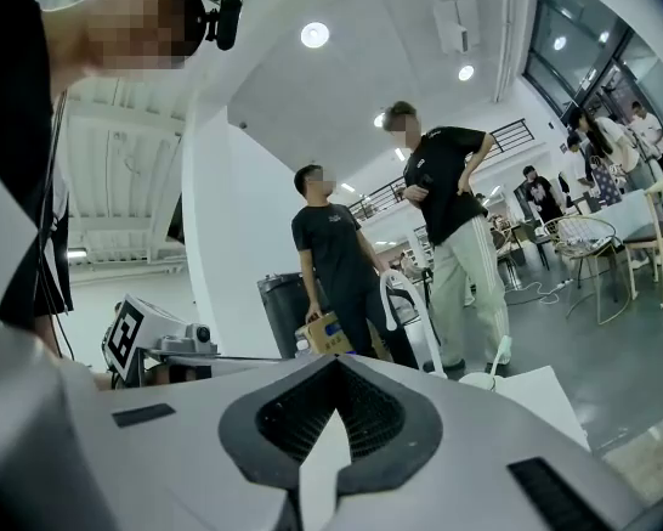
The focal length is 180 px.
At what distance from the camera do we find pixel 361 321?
1.048m

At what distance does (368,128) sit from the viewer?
16.265 feet

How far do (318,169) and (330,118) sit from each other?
4964mm

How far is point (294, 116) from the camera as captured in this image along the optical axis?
4219 mm

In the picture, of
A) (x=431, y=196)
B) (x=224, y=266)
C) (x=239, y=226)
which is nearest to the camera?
(x=224, y=266)

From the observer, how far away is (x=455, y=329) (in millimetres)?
982

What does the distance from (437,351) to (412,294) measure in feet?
0.422

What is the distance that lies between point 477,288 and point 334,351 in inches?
35.38

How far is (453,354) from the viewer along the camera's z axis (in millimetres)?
1016

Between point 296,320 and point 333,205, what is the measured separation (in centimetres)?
78.7

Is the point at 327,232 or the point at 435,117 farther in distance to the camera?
the point at 435,117

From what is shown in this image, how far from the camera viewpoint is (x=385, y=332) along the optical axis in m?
0.997

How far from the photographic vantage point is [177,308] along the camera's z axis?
3231mm

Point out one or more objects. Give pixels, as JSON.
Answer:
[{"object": "cup", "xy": [479, 383]}]

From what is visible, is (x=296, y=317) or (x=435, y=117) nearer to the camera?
(x=296, y=317)

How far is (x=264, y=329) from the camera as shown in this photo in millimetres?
783

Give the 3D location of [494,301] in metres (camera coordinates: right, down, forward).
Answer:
(0.874, 0.196, 0.773)

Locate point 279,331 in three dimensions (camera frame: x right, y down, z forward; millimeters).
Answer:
(-346, 437, 1167)
